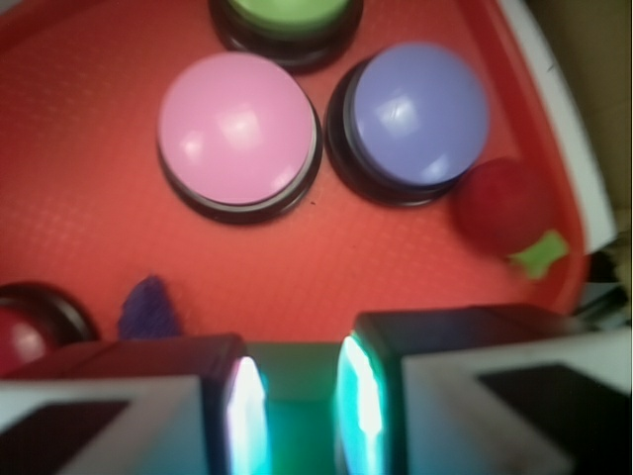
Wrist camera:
Checking pixel x=192, y=228 against pixel x=562, y=139, the farther from the camera turns out to be pixel x=562, y=139.
distance from pixel x=86, y=66 to pixel x=192, y=228 is roughly 4 inches
The estimated distance from pixel x=503, y=296 to pixel x=221, y=33 is 9 inches.
Relative to the camera, pixel x=342, y=165 sits at a depth of 7 inches.
